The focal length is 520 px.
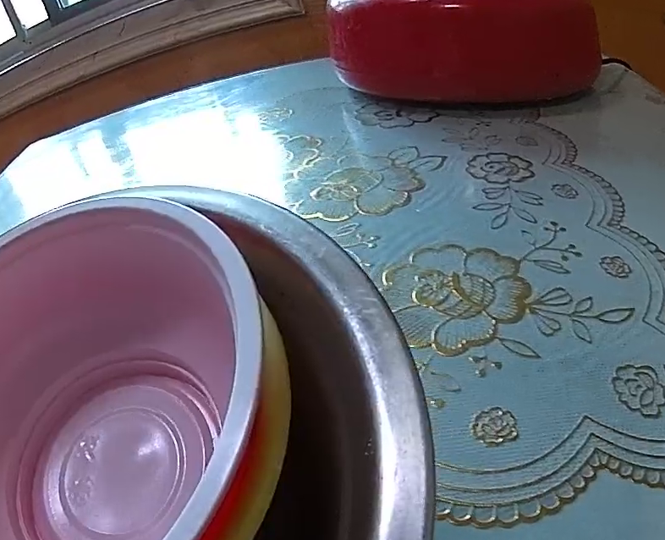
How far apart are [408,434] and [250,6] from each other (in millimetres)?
1388

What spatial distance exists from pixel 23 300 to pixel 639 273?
0.304 meters

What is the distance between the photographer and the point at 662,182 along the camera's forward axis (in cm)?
35.2

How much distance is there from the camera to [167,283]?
0.125m

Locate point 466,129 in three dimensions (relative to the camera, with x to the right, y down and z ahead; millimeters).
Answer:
(123, -133, 462)

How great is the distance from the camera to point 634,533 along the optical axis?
0.157 meters

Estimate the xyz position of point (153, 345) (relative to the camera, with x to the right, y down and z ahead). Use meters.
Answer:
(-0.048, 0.019, 0.134)

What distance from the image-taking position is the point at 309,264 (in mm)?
112

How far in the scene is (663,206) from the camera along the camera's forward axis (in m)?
0.326

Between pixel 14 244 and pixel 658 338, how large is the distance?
28.0cm

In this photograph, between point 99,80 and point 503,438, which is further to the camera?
point 99,80

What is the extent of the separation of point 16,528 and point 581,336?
25.4 cm

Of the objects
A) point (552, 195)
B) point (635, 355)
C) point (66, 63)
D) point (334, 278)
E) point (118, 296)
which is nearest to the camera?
point (334, 278)

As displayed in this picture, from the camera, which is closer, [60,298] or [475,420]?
[60,298]

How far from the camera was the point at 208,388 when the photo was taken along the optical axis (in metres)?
0.126

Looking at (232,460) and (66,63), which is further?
(66,63)

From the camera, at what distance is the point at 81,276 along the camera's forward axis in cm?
13.3

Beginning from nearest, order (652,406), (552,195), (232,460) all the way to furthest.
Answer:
(232,460), (652,406), (552,195)

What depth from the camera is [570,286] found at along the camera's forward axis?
273mm

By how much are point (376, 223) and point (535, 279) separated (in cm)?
11.5

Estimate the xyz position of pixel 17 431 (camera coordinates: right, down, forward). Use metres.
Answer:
(-0.095, 0.044, 0.130)

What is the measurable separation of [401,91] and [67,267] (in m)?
0.448

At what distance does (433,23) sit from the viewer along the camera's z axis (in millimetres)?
461
